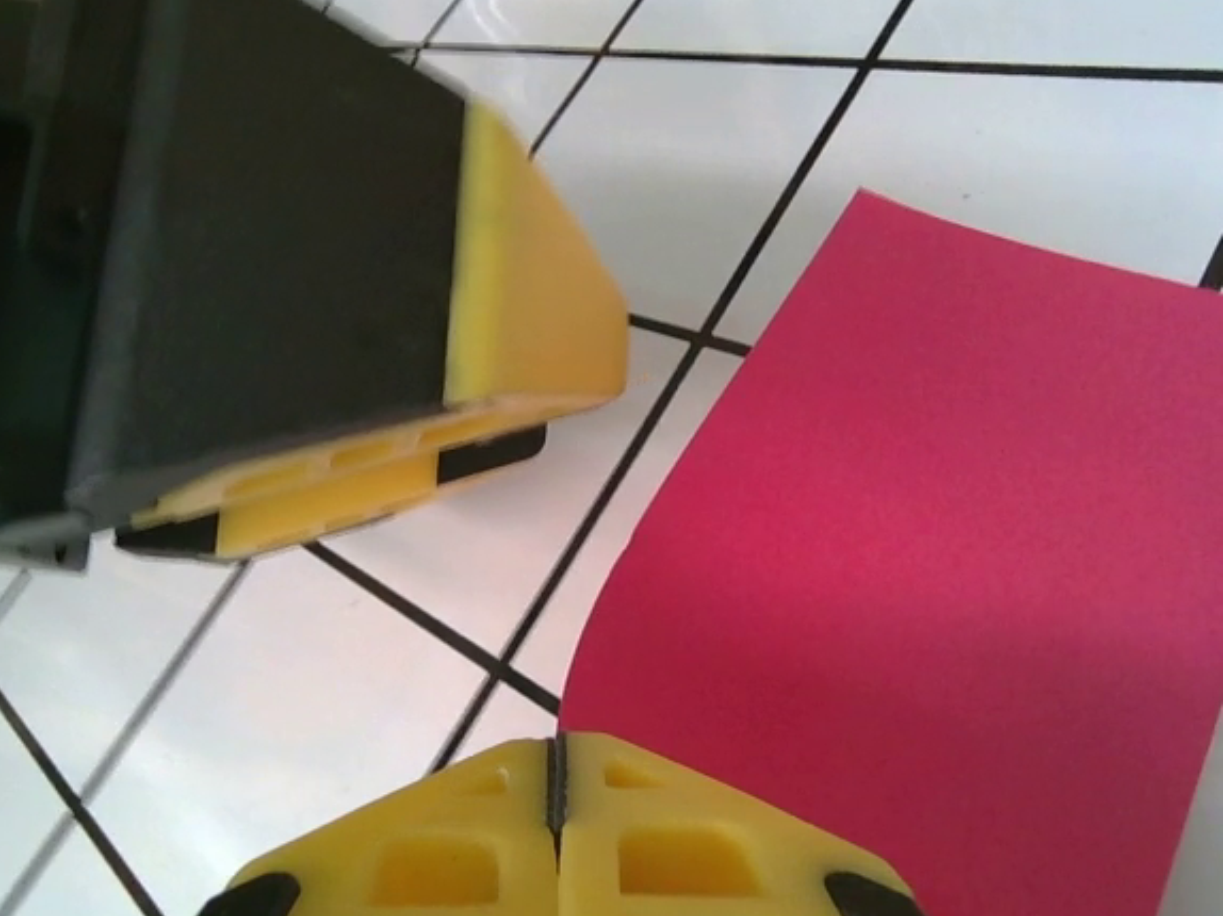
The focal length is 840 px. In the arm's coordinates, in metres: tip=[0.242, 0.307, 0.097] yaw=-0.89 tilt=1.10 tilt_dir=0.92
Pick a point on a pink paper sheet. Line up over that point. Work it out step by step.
Pink paper sheet: pixel (912, 603)
Where the gripper would land: (742, 877)
Error right in the image ≈ 0.041 m
Error up in the image ≈ 0.044 m
Image right, in the arm's axes = (cos(yaw), sin(yaw)) = (cos(-0.89), sin(-0.89)) = (0.629, -0.777)
Image up, in the arm's axes = (-sin(yaw), cos(yaw)) = (0.777, 0.629)
Move = error right × image right + error up × image up = 0.041 × (0.629, -0.777) + 0.044 × (0.777, 0.629) = (0.060, -0.004) m
Goal = tip + move = (0.242, 0.307) + (0.060, -0.004) = (0.302, 0.303) m
Length of the move = √(0.060² + (-0.004)²) = 0.060 m
Already lined up (within 0.02 m)? 0.060 ≥ 0.02, so no
